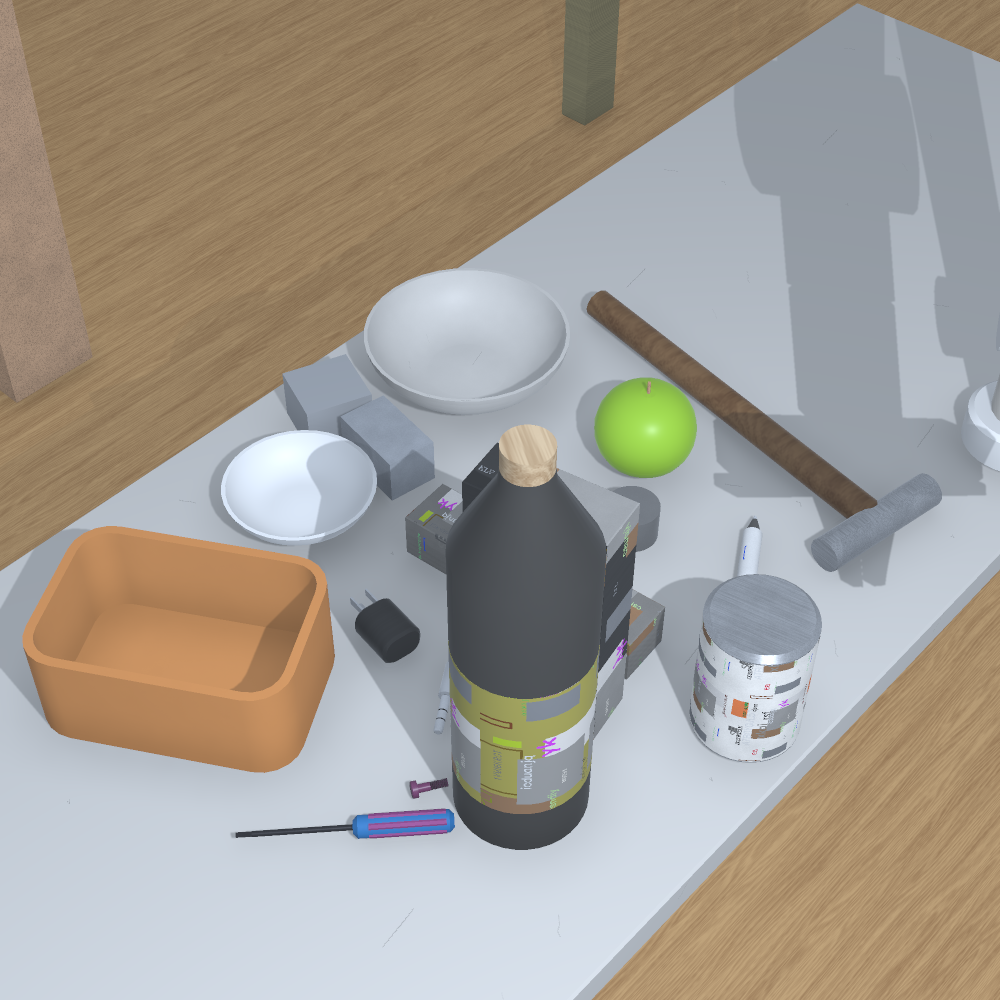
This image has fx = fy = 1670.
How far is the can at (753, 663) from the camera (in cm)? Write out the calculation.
True span: about 12.6 cm
Endpoints: (734, 760), (771, 576)
Apparent span = sqrt((771 - 734)^2 + (760 - 576)^2) = 188 px
Depth = focal length * true span / apparent span = 1670 * 12.6 / 188 = 111.9 cm
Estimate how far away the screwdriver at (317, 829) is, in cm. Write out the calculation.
True span: about 13.8 cm
Endpoints: (235, 835), (454, 820)
Apparent span = sqrt((454 - 235)^2 + (835 - 820)^2) = 220 px
Depth = focal length * true span / apparent span = 1670 * 13.8 / 220 = 104.8 cm
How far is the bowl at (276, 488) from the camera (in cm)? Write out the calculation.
True span: about 11.4 cm
Endpoints: (221, 488), (375, 488)
Apparent span = 375 - 221 = 154 px
Depth = focal length * true span / apparent span = 1670 * 11.4 / 154 = 123.6 cm
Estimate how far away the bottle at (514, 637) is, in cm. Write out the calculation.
True span: about 8.5 cm
Endpoints: (448, 637), (599, 637)
Apparent span = 599 - 448 = 151 px
Depth = focal length * true span / apparent span = 1670 * 8.5 / 151 = 94.0 cm
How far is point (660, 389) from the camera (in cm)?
124.6
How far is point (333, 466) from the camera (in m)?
1.27
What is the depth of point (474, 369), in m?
1.36
